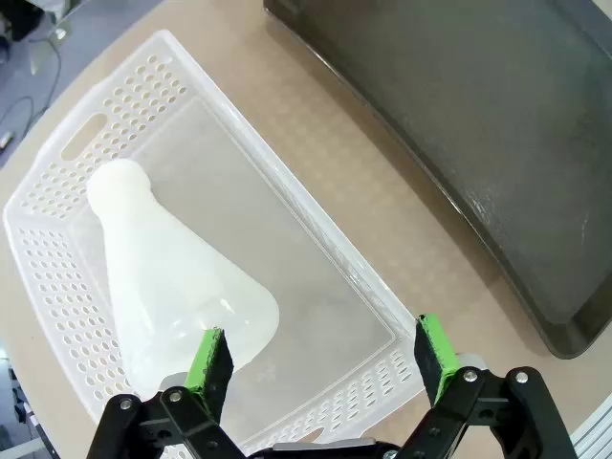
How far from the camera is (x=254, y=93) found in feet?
0.89

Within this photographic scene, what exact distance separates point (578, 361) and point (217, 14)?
0.46 metres

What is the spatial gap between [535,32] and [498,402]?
329 mm

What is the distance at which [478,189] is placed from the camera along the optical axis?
0.23 m

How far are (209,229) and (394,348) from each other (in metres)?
0.16

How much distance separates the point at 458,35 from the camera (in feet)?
0.81

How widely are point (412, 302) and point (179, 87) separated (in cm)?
24.9

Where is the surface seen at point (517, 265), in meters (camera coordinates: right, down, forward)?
(0.155, 0.023, 0.221)

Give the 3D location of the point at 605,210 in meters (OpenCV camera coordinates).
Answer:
(0.253, -0.019, 0.213)

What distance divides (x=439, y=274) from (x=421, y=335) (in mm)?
119

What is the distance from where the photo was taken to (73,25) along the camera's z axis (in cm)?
145.5

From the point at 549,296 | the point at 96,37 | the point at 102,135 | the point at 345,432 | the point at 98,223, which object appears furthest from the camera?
the point at 96,37

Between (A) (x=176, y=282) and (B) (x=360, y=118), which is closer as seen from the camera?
(A) (x=176, y=282)

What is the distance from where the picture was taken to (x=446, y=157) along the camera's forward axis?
23.8cm

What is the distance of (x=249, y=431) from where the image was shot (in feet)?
0.78

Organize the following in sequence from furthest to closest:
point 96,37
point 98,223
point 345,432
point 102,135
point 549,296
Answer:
point 96,37, point 98,223, point 102,135, point 549,296, point 345,432

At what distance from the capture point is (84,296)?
0.831 ft

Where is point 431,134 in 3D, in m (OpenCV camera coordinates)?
(0.094, -0.075, 0.242)

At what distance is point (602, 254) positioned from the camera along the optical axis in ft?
0.69

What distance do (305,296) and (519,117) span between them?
22.3cm

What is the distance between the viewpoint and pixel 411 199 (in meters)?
0.24

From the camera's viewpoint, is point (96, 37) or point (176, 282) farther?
point (96, 37)

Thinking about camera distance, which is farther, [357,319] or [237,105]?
[237,105]
